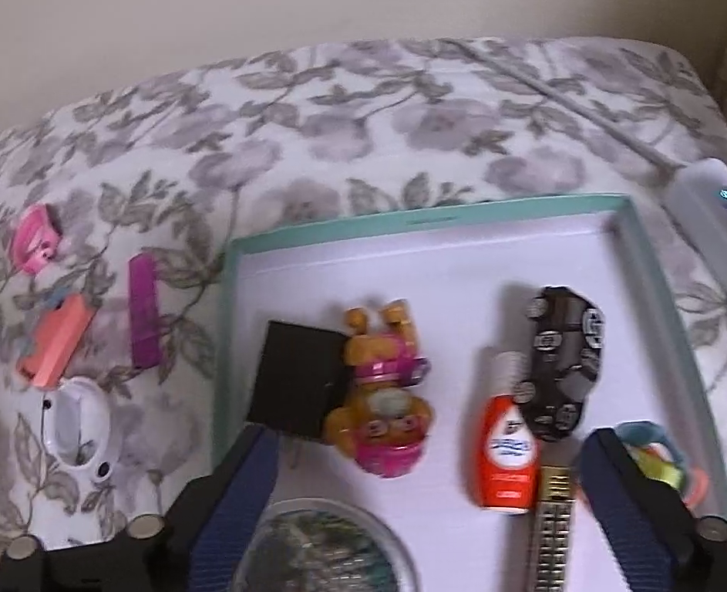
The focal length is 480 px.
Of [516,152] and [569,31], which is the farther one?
[569,31]

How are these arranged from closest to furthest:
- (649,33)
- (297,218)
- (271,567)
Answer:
1. (271,567)
2. (297,218)
3. (649,33)

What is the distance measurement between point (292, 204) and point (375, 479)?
18.1 centimetres

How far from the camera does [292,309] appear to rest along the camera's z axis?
0.869 feet

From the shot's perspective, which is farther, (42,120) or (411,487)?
(42,120)

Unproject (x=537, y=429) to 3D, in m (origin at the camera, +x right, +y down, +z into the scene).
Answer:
(0.075, 0.059, 0.191)

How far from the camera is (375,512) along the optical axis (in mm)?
206

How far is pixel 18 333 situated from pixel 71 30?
326 millimetres

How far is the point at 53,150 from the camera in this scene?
406 mm

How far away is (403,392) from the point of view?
199 mm

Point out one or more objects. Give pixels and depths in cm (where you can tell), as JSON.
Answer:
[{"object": "orange tube", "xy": [504, 454], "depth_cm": 19.0}, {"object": "multicoloured ring toy", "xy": [658, 458]}, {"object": "black charger block", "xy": [297, 380], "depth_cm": 21.5}, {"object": "metal watch strap", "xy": [546, 554], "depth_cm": 16.6}, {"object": "black toy car", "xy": [562, 361], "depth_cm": 19.3}, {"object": "teal-rimmed tray", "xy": [670, 330], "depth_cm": 20.8}]

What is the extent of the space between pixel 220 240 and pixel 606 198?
0.789 feet

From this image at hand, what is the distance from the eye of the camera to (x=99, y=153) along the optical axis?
1.248ft

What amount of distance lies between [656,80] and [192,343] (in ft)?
1.396

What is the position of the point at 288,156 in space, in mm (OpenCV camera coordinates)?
(-56, -100, 331)

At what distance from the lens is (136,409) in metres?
0.253

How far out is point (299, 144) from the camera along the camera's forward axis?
0.335 m

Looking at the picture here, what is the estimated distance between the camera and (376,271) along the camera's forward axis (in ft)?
0.883
